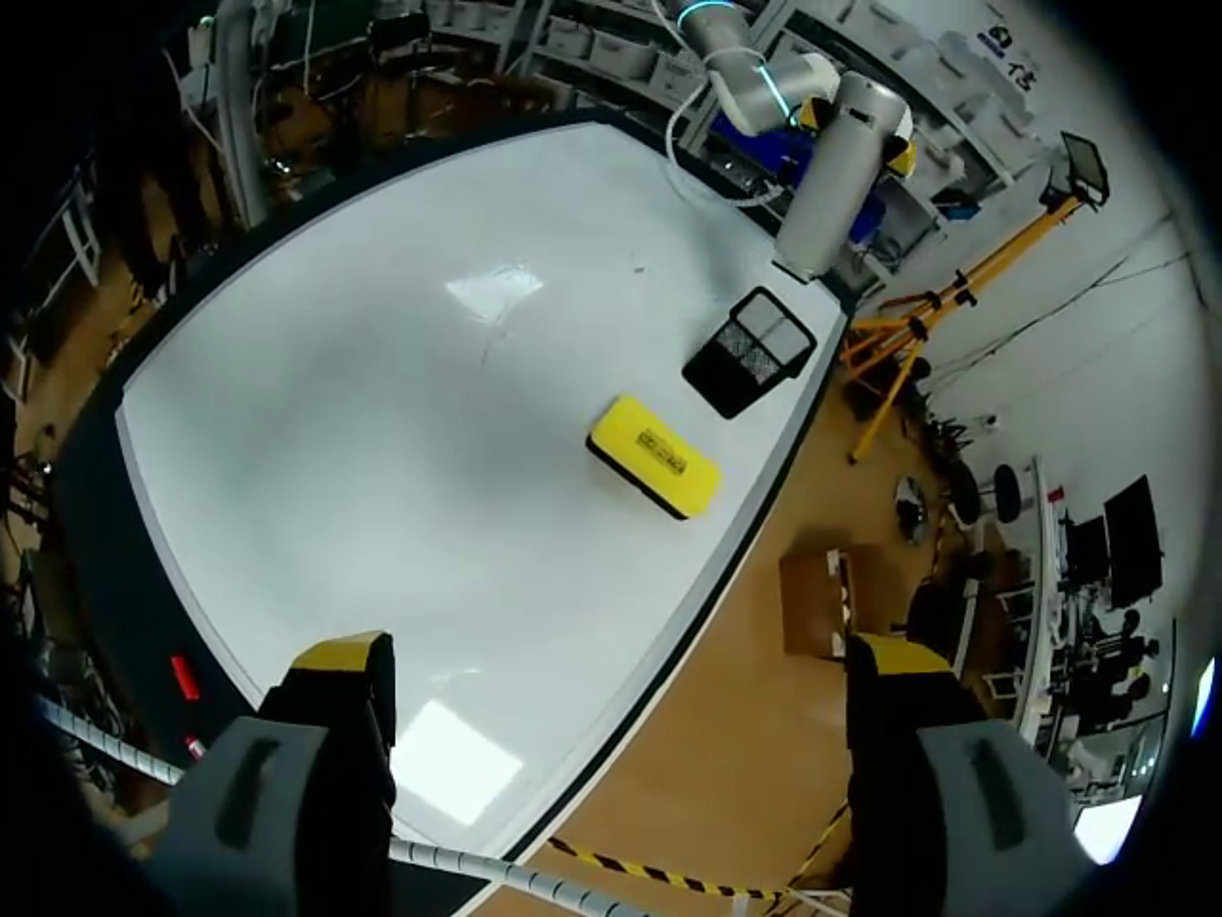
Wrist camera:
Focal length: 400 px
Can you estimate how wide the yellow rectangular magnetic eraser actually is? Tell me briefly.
2.1 inches, roughly.
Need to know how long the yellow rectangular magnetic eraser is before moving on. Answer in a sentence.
I'd put the yellow rectangular magnetic eraser at 4.3 inches.
